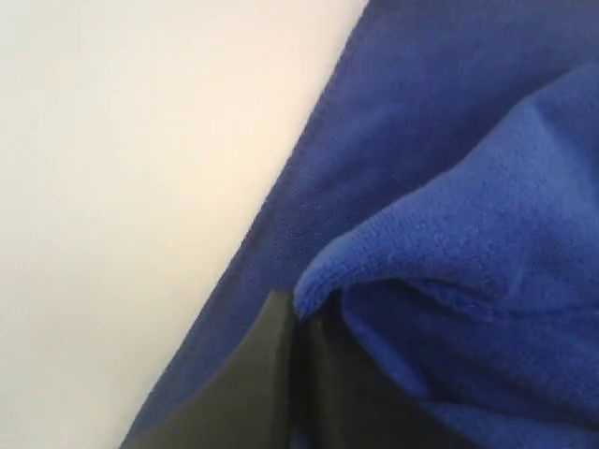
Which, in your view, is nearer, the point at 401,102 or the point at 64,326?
the point at 401,102

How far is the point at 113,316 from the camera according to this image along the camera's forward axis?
0.713 feet

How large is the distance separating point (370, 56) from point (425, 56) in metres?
0.022

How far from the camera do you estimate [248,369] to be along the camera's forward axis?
80mm

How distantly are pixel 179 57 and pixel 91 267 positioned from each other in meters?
0.110

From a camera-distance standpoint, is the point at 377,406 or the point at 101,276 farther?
the point at 101,276

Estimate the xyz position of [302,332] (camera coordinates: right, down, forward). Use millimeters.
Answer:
(1, 28, 103)

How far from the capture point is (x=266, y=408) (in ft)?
0.222

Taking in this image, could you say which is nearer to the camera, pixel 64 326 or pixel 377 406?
pixel 377 406

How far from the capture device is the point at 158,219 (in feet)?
0.705

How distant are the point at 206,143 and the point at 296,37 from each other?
6.1 centimetres

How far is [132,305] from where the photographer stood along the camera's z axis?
21.5cm

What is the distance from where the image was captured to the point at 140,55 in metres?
0.227

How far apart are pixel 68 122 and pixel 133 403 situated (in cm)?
14.1

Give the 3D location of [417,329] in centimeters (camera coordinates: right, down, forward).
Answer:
(4.1, 4.3, 16.1)

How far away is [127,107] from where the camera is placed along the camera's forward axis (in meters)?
0.227

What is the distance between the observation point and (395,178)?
0.184m

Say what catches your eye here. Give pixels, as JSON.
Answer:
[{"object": "towel", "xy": [449, 188]}]
